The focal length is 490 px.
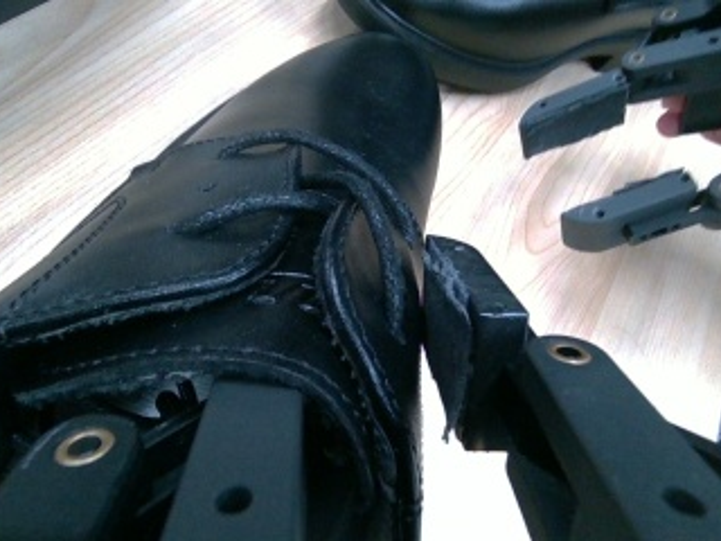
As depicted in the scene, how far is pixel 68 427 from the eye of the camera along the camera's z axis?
0.060m

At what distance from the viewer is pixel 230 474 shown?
5.2 centimetres

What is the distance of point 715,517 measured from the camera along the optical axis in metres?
0.049

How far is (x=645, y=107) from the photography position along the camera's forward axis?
339 mm

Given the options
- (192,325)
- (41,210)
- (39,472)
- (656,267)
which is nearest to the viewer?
(39,472)

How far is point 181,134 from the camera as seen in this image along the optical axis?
0.191 meters

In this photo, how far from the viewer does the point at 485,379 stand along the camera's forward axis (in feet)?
0.256

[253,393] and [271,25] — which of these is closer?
[253,393]

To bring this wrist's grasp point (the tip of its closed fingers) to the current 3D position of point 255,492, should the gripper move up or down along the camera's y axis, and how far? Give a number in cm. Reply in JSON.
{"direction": "down", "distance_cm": 2.1}

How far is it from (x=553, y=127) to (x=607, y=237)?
5.3 centimetres

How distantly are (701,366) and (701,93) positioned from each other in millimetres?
142

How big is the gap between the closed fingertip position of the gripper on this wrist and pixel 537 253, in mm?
158

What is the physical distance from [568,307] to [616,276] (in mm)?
42

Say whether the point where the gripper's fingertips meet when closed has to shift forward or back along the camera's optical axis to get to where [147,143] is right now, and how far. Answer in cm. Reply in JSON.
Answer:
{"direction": "forward", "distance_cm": 7.6}

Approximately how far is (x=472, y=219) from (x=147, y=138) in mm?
148

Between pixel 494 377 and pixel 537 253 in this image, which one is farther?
pixel 537 253

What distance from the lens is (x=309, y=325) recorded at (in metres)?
0.075

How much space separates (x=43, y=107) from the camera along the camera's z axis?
177 mm

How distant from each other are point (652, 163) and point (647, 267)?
0.267 ft

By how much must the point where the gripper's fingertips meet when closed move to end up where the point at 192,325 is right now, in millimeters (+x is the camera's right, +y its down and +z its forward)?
(-29, 6, -39)

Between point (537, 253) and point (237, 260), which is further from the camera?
point (537, 253)

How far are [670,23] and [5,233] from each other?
0.258 m

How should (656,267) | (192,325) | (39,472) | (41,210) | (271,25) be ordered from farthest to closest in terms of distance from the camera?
1. (656,267)
2. (271,25)
3. (41,210)
4. (192,325)
5. (39,472)

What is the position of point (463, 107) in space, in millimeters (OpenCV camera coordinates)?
(55, -88, 267)

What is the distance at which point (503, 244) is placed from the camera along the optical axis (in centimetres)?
23.9

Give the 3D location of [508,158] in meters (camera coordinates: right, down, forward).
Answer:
(0.078, -0.059, 0.264)

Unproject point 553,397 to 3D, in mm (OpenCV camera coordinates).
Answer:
(25, 17, 65)
